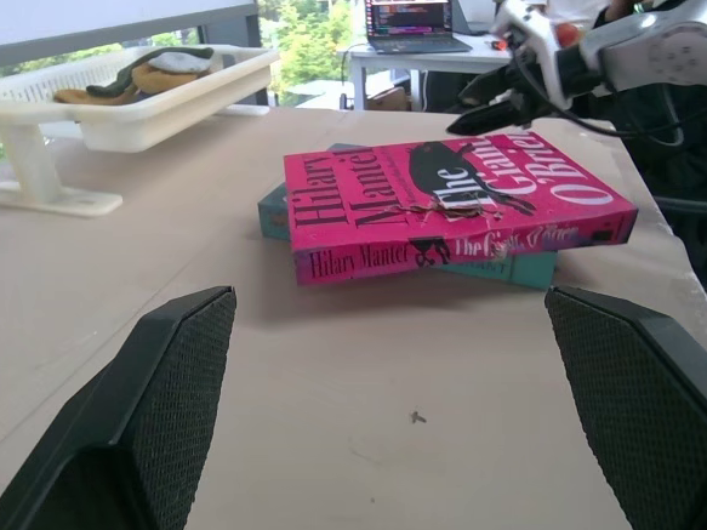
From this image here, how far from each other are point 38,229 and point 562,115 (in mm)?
475

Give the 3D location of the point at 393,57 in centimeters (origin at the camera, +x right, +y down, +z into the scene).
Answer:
(8.6, -45.0, 103.0)

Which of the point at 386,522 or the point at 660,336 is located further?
the point at 386,522

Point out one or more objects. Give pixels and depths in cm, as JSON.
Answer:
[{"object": "laptop", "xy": [408, 5], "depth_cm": 113.7}, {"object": "book", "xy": [454, 194], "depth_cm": 33.5}]

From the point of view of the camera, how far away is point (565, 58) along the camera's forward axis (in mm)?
398

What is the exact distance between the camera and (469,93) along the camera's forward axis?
465 millimetres

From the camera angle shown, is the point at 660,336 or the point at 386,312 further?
the point at 386,312

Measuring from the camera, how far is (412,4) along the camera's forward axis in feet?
3.731

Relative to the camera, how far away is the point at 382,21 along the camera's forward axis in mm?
1141

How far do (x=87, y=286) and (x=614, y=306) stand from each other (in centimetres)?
35.0

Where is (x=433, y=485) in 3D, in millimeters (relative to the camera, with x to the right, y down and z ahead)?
(35, 97, 209)

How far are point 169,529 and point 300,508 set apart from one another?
0.489ft

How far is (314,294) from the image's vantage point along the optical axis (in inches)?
12.88

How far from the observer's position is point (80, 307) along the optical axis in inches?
12.60

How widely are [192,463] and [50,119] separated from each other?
0.463 m

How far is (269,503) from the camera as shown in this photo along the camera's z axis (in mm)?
202

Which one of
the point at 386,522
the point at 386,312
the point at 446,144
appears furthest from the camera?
the point at 446,144

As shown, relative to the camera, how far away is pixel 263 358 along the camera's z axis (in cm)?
27.4
